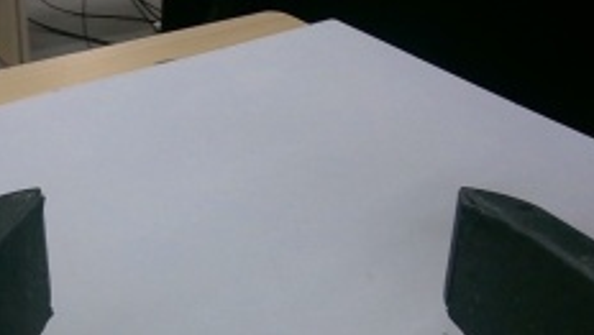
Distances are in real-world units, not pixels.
dist the point at (206,285) to the point at (457,157):
0.28 m
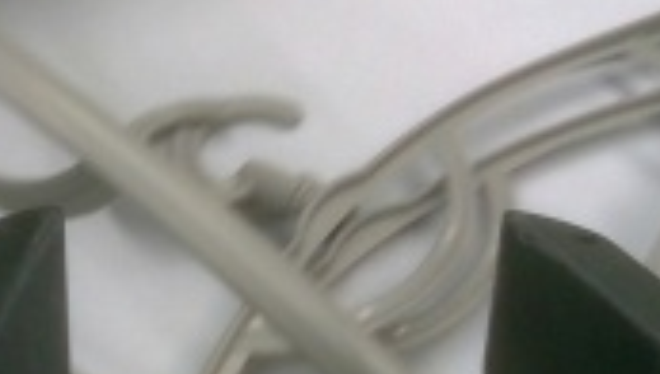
dist the point at (440,154) to the point at (333,257):
0.06 m
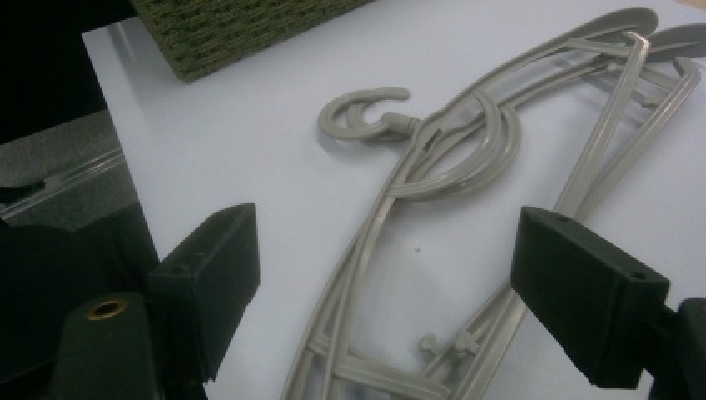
dist the point at (60,120) to the point at (701,230):
1.80 m
